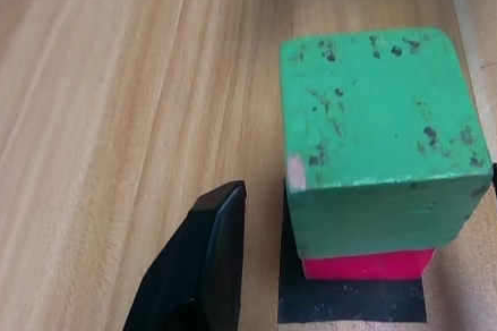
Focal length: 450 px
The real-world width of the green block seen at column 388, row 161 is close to 40 millimeters.
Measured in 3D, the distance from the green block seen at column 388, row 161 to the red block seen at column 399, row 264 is 62 millimeters.
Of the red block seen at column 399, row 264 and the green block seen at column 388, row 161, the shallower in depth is the green block.
